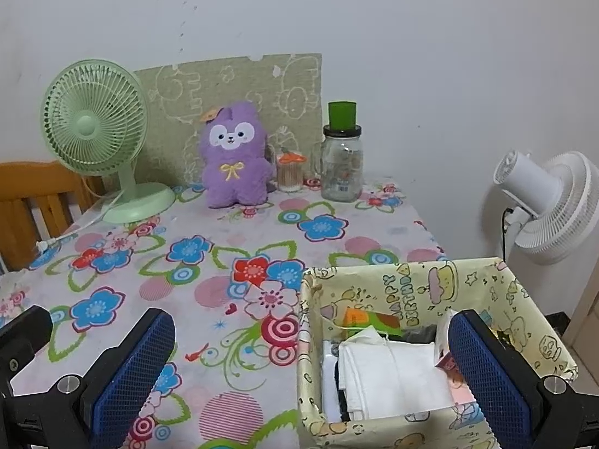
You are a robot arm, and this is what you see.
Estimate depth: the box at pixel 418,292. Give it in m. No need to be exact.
Approximately 0.30 m.
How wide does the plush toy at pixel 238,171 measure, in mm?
Approximately 126 mm.
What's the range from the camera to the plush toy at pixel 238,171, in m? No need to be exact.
Approximately 0.63 m.
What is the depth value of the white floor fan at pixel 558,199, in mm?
Approximately 613 mm.
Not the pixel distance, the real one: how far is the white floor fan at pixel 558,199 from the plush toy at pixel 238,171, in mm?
Approximately 699 mm.
